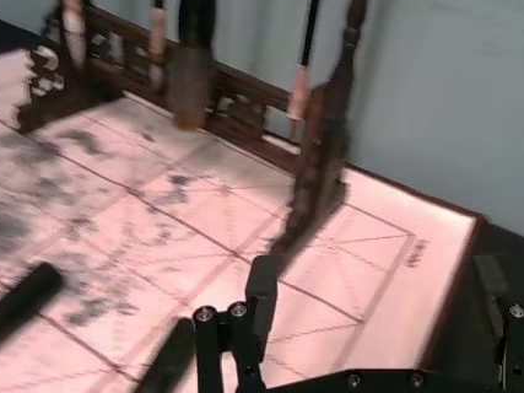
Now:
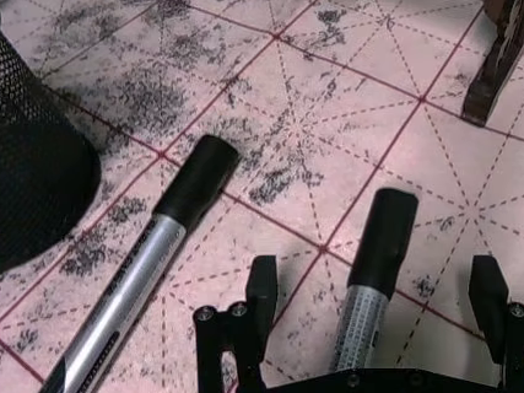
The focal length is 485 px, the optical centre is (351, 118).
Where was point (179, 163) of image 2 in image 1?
[11, 287]
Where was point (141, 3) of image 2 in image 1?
[18, 146]
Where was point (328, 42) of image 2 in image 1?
[171, 200]
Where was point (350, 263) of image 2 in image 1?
[137, 381]
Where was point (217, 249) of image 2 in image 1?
[18, 365]
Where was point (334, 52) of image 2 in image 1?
[174, 208]
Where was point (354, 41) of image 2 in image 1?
[193, 202]
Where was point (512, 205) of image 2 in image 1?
[284, 342]
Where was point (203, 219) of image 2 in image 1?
[14, 336]
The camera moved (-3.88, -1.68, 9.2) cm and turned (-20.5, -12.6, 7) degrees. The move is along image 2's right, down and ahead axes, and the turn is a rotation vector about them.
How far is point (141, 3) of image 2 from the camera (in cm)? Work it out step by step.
In image 1: (18, 146)
Lens distortion: small
With the camera's turn undone = (18, 146) rotated by (20.5, 12.6, -7) degrees = (145, 6)
Shift in x = 145 - 141 = 4 px, too small to triangulate
Depth by eye ≈ 34.0 cm
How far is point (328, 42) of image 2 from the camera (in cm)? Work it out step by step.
In image 1: (171, 200)
Lens distortion: small
With the camera's turn undone = (171, 200) rotated by (20.5, 12.6, -7) degrees = (286, 39)
Shift in x = 286 - 328 = -42 px
Pixels from centre = 286 - 351 = -65 px
Depth = (focal length × move right - pixels from centre × move ahead) / shift = (485 × (-3.88) - (-65) × 9.2) / (-42) = (-1881.8 - (-598)) / (-42) = -1283.8 / (-42) = 30.6 cm
